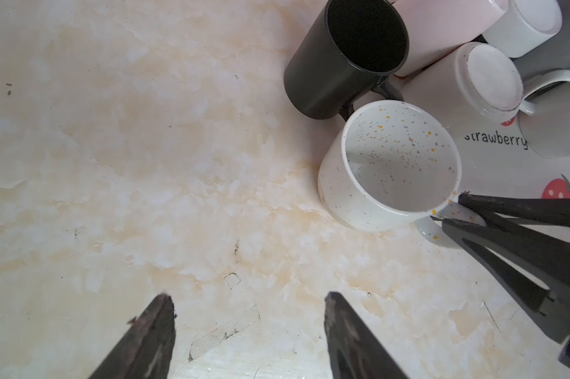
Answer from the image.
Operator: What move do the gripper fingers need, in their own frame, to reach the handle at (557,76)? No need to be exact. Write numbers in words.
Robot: Thirty-six centimetres right, three centimetres up, twenty-five centimetres forward.
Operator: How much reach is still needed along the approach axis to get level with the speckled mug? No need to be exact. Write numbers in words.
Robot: Seventeen centimetres.
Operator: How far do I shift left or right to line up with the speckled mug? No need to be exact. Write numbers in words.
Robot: Fifteen centimetres right.
